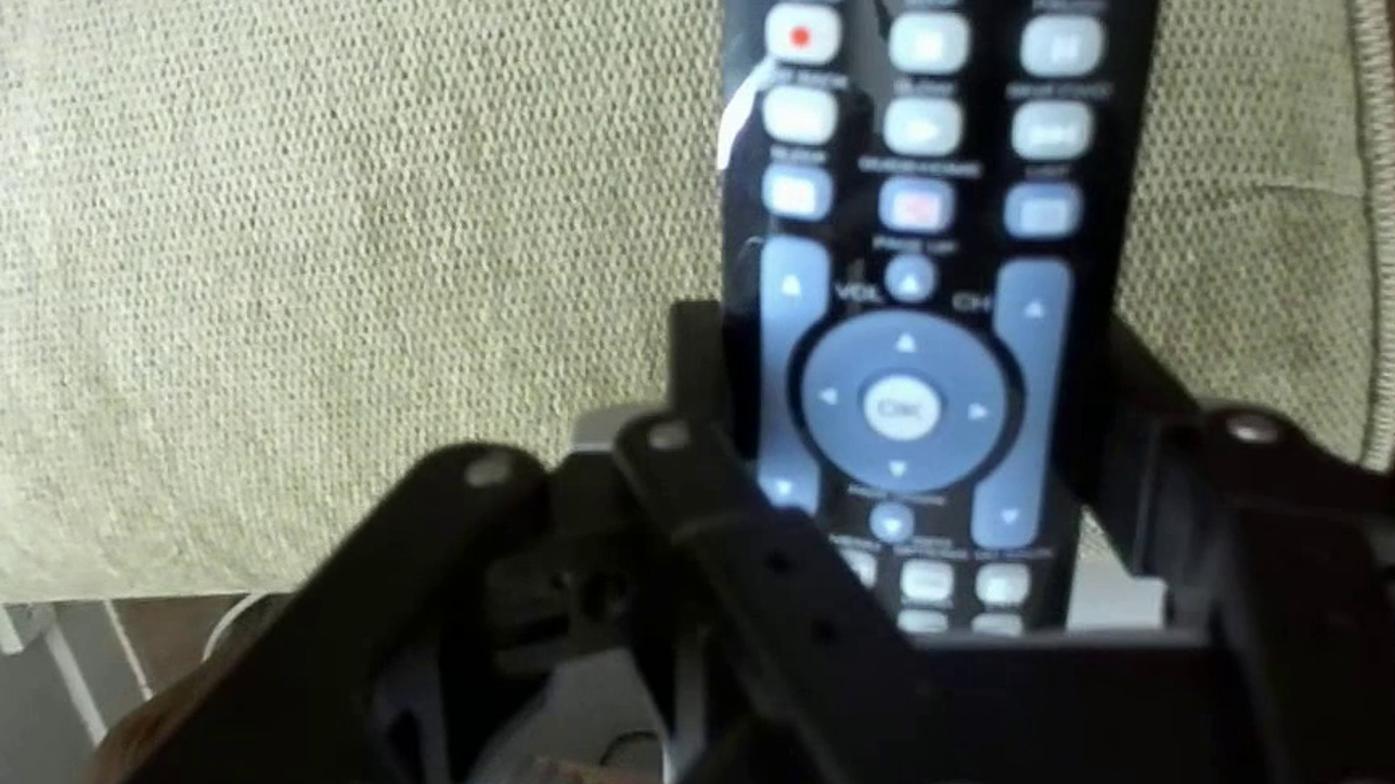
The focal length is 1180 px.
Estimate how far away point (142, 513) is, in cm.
36.8
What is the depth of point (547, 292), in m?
0.31
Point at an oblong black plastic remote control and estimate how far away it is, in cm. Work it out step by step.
Pixel: (947, 131)
Edge pixels: (723, 126), (1138, 133)
Span in the image = √((1138 − 723)² + (133 − 126)²) = 415 px
Actual span ≈ 4.7 cm
Distance from the camera = focal length × actual span / span in the image = 1180 × 4.7 / 415 = 13.4 cm
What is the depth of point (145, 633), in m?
1.39
